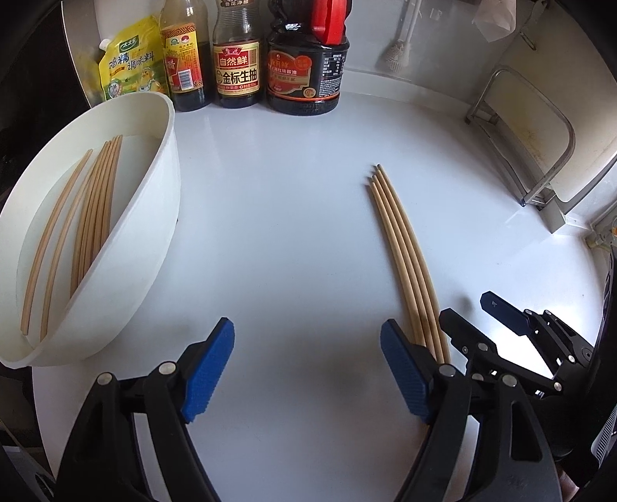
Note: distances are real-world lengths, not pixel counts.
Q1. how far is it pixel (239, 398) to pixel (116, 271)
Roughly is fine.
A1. approximately 11 cm

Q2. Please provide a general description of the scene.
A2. The photo shows a white kitchen counter with a white container on the left that holds several wooden chopsticks, while more chopsticks lie on the right side of the counter. Sauce bottles and a yellow packet stand along the back, and a metal rack is visible at the upper right. Black gripper parts with blue pads appear in the foreground.

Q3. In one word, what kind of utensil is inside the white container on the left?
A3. Chopsticks

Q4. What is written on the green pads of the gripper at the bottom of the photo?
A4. The pads are blue, with no visible writing.

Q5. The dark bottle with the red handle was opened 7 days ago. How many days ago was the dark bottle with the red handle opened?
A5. It was opened 7 days ago.

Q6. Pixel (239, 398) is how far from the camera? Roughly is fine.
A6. approximately 13 cm

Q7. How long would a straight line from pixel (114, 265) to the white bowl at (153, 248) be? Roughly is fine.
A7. approximately 4 cm

